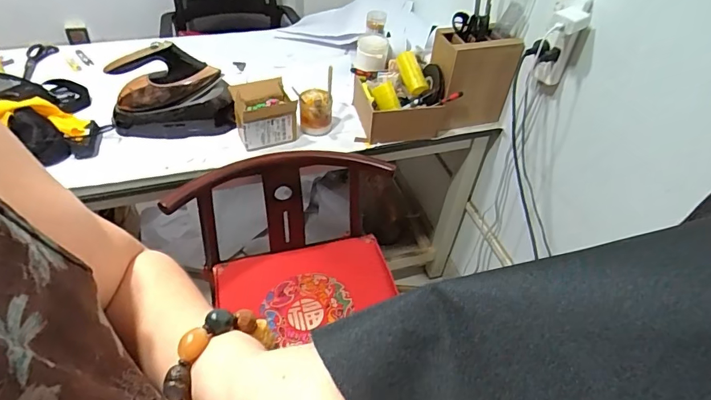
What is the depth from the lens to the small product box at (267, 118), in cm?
110.3
